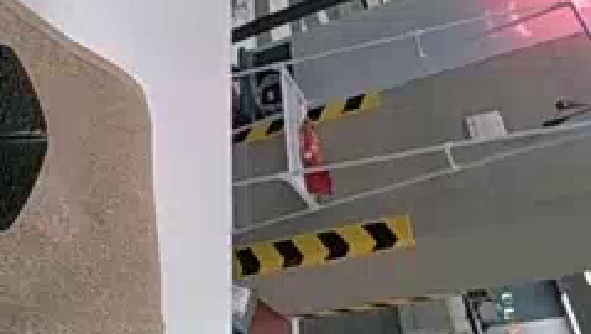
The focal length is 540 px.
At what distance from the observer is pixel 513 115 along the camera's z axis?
7.199 ft

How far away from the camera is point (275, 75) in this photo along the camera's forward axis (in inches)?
108.61

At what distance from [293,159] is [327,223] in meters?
0.360

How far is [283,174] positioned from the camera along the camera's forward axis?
1.945 metres

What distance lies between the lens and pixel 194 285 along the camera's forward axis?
42.3 centimetres

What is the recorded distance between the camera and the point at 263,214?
234.6cm

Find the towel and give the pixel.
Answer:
[102,211]

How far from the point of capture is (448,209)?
2.103 m

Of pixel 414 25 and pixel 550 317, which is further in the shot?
pixel 550 317

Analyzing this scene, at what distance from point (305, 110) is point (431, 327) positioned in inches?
196.27

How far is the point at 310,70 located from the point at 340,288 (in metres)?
1.034

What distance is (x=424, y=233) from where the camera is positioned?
7.018 ft

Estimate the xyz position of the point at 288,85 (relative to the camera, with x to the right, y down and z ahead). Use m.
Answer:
(-0.036, -0.339, 2.223)

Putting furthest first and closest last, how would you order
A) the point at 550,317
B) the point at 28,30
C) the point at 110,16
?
the point at 550,317
the point at 110,16
the point at 28,30

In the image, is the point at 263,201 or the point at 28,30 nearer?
the point at 28,30

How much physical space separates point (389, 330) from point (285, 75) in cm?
414.4

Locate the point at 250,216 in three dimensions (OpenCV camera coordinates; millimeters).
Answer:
(-201, 214, 2358)

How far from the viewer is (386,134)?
235.6 centimetres
